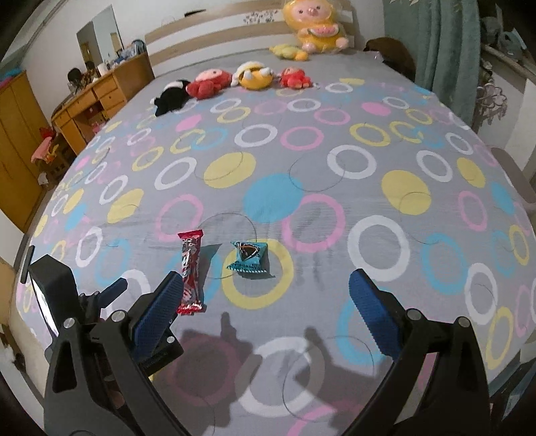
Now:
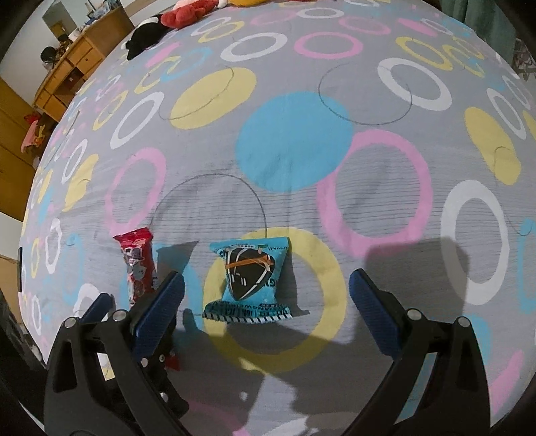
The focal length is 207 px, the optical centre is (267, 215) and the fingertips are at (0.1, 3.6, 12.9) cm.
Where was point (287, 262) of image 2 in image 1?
[265, 252]
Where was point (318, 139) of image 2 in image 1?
[284, 199]
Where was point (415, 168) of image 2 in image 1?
[335, 212]
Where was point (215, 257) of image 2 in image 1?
[231, 250]
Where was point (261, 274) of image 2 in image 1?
[253, 251]
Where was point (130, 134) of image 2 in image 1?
[173, 183]
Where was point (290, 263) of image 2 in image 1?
[267, 253]
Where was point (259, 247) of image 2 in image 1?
[253, 244]
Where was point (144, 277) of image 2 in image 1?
[194, 254]
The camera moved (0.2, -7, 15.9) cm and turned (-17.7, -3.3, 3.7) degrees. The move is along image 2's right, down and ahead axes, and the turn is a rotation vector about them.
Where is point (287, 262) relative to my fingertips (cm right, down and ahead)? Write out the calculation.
In image 1: (265, 252)
Lens distortion: small
Without the rotation = (265, 252) rotated by (17.7, 3.3, -3.7) degrees = (277, 187)
Disparity in y = 187 − 262 = -75 px
Pixels from centre = 187 − 215 = -28 px
Depth = (focal length × move down − pixels from centre × move ahead) / disparity = (207 × (-7) − (-28) × 15.9) / (-75) = (-1449 − (-445.2)) / (-75) = -1003.8 / (-75) = 13.4 cm
Right of the camera = (x − centre x) × depth / focal length = (287 − 267) × 13.4 / 207 = 1.3 cm
Down from the camera = (y − centre y) × depth / focal length = (262 − 215) × 13.4 / 207 = 3.0 cm
Offset = (right, down, depth) − fingertips = (1.3, 3.0, 13.4) − (0.1, 3.6, 12.9) = (1.2, -0.6, 0.5) cm
Is that point where the fingertips would close? maybe
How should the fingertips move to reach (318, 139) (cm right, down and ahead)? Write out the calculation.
In image 1: (284, 199)
Lens distortion: too large to triangulate
Depth by eye ≈ 15.9 cm
Right of the camera ≈ 4.2 cm
Down from the camera ≈ -6.3 cm
Offset = (right, down, depth) − fingertips = (4.2, -6.3, 15.9) − (0.1, 3.6, 12.9) = (4.1, -9.9, 3.0) cm
Is that point where the fingertips would close? no
